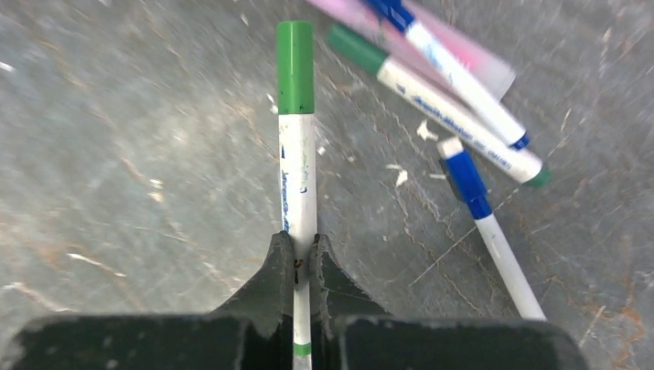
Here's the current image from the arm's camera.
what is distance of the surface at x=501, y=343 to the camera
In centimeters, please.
3.3
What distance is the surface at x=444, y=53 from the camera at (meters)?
0.170
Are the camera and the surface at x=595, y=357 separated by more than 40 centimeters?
nope
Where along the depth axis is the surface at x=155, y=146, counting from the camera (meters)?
0.205
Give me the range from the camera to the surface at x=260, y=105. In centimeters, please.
20.1
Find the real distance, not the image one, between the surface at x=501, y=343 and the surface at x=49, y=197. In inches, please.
9.6
